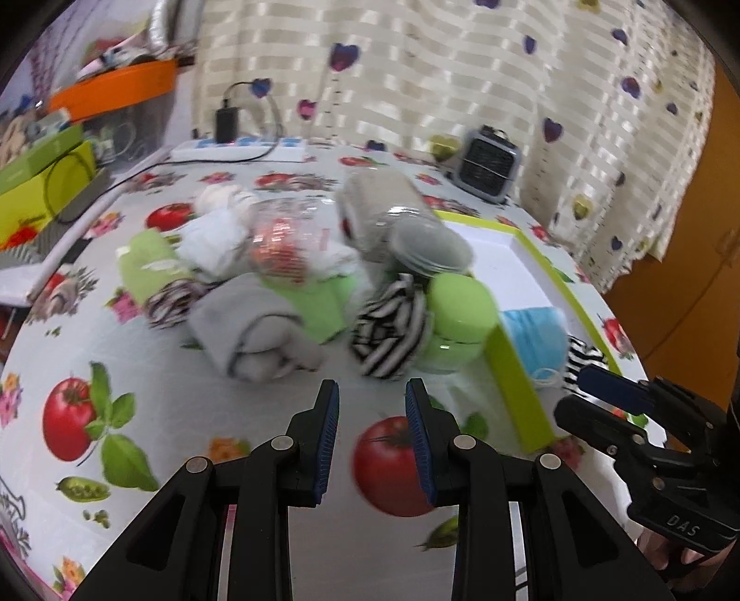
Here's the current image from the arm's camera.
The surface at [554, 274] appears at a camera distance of 30.7 cm.
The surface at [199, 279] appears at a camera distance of 18.6 cm.
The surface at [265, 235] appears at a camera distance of 21.4 cm.
